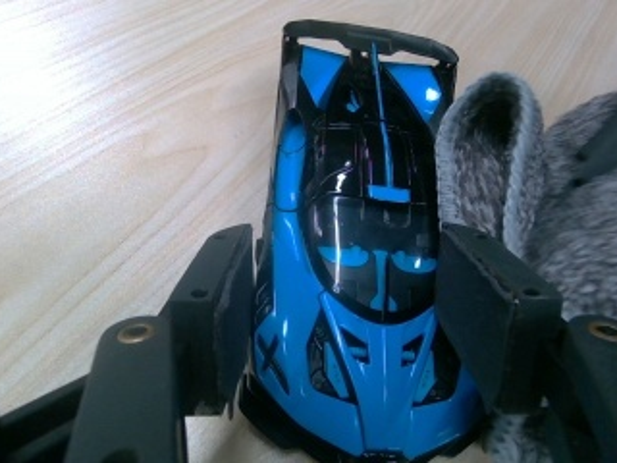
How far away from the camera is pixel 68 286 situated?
12.3 centimetres

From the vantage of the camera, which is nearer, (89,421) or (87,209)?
(89,421)

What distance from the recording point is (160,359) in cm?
6.1

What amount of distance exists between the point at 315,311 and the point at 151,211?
72 mm

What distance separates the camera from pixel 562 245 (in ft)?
0.34

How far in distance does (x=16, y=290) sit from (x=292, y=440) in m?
0.09

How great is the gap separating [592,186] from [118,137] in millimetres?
156

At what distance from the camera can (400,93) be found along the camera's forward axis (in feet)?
0.45

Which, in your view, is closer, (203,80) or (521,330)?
(521,330)

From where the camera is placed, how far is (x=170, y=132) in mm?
163

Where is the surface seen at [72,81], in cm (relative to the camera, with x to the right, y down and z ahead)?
(-9.7, -6.2, 17.1)

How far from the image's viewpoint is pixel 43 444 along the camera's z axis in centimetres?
6.0

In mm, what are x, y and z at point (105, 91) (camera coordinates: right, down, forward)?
(-84, -57, 171)

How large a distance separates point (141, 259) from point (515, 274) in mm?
106

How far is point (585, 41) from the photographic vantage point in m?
0.26

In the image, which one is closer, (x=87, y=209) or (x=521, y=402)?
(x=521, y=402)

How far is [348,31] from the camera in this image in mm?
160

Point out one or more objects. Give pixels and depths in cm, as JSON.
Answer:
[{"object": "blue toy race car", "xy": [361, 240], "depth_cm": 10.2}]
